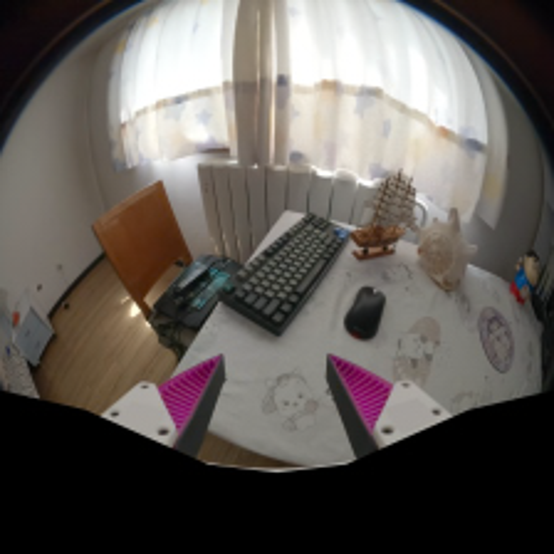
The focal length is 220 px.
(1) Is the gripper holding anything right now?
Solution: No, its jaws are open and empty.
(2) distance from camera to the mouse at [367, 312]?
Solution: 367 mm
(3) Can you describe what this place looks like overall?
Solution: It is a bright room with sheer curtains over a window and a white radiator beneath it. A table with a pale, cartoon-printed cover stands in front, holding computer accessories and a few decorations. A wooden-backed chair sits to the left on a wood-look floor.
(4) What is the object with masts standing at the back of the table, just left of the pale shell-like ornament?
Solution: A model sailing ship.
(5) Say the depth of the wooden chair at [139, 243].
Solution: 650 mm
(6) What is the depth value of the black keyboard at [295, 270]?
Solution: 425 mm
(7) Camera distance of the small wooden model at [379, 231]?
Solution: 462 mm
